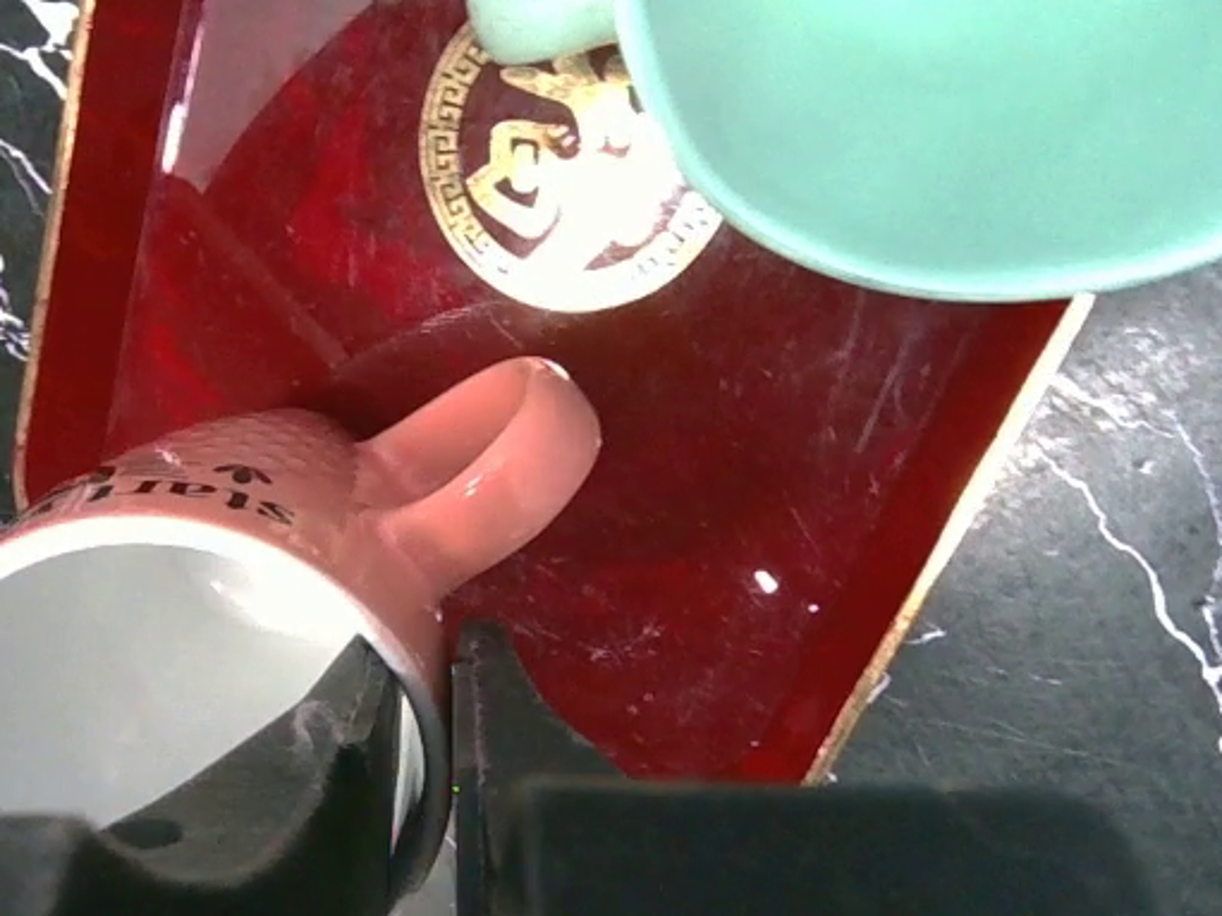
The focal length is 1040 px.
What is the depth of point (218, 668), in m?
0.174
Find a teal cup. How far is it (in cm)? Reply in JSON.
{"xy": [988, 115], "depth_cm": 13.6}
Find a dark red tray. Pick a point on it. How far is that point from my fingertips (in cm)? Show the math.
Where the fingertips would meet: at (425, 643), depth ≈ 14.9 cm
Dark red tray: at (257, 271), depth ≈ 20.2 cm
Ahead = object depth - fingertip depth = 20.2 - 14.9 = 5.3 cm
Right of the fingertips ≈ -3.6 cm
Down from the fingertips ≈ -6.6 cm
Straight-line distance = √(ahead² + right² + down²) = √(5.3² + (-3.6)² + (-6.6)²) = 9.2 cm
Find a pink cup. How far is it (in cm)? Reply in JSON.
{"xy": [144, 623], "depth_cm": 16.5}
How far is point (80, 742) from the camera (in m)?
0.151
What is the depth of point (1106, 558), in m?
0.178
